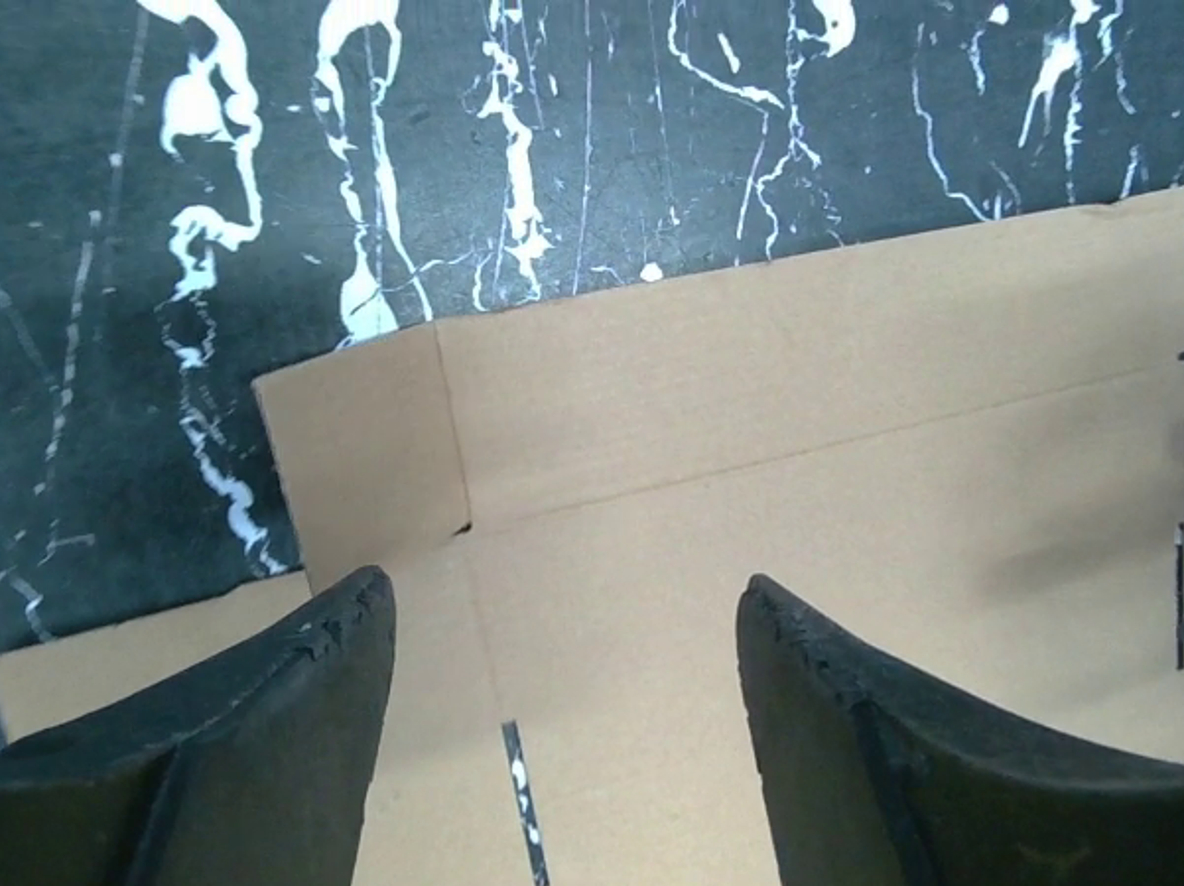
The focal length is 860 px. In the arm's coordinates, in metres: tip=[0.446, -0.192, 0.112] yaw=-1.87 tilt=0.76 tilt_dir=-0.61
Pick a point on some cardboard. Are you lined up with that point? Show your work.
Cardboard: pixel (901, 422)
Going straight down, the gripper lands at: (473, 490)
Error right in the picture ≈ 0.137 m
Error up in the picture ≈ 0.017 m
Picture right, in the arm's axes = (cos(yaw), sin(yaw)) = (cos(-1.87), sin(-1.87)) = (-0.295, -0.956)
Picture up, in the arm's axes = (-sin(yaw), cos(yaw)) = (0.956, -0.295)
Move = error right · picture right + error up · picture up = 0.137 · (-0.295, -0.956) + 0.017 · (0.956, -0.295) = (-0.024, -0.136) m
Target = tip + move = (0.446, -0.192) + (-0.024, -0.136) = (0.422, -0.328) m
Length of the move = √((-0.024)² + (-0.136)²) = 0.138 m
Lined up (within 0.02 m)? 0.138 ≥ 0.02, so no
